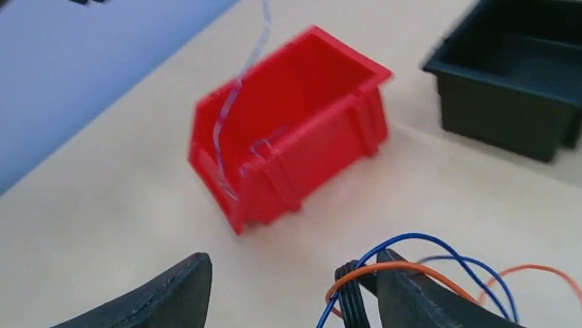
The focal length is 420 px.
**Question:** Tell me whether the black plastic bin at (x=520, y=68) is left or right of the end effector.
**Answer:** right

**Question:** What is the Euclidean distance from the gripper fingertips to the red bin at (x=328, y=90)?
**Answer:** around 13.4 inches

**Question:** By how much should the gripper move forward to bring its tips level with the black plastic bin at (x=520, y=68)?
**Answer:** around 11.0 inches

